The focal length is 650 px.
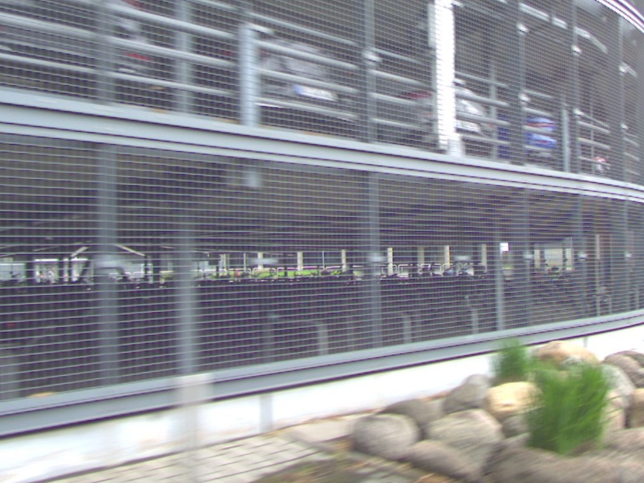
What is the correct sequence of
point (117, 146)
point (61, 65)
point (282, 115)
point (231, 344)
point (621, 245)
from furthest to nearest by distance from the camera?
1. point (231, 344)
2. point (621, 245)
3. point (282, 115)
4. point (117, 146)
5. point (61, 65)

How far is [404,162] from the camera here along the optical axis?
6171mm

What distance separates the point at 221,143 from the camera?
4881 mm

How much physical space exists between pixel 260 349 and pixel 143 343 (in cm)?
255

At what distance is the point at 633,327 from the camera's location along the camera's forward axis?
9.18 meters

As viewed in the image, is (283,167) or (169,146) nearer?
(169,146)

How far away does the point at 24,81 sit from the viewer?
16.3ft

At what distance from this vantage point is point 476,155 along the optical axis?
7.32 meters

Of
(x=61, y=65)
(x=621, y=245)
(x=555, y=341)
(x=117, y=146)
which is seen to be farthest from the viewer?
(x=621, y=245)

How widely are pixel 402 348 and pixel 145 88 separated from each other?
7.04 meters

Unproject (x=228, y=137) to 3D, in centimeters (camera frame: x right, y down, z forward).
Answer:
(-71, -76, 493)

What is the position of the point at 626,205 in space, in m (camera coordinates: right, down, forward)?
(4.34, -0.50, 9.26)

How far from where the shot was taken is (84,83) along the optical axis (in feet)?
16.9

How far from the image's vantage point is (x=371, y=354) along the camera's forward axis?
414 inches

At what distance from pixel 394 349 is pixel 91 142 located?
7487mm

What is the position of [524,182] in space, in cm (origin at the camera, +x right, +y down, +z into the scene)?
(233, -65, 748)

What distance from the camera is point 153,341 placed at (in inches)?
436

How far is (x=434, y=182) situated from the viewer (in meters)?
6.83

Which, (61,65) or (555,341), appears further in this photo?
(555,341)

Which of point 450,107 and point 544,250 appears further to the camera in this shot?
point 544,250

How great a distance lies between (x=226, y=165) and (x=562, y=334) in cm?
484

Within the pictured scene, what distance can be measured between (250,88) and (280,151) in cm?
54

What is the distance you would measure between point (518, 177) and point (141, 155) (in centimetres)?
434
